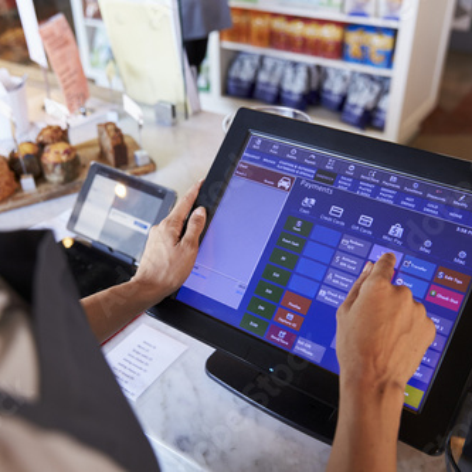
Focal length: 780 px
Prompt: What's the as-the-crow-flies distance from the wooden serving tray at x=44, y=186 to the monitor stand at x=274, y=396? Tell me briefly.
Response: Best guess: 60.2 cm.

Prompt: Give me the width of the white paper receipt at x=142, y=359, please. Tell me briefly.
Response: 8.8 cm wide.

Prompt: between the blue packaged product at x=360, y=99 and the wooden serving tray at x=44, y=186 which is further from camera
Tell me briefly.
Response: The blue packaged product lies farther out.

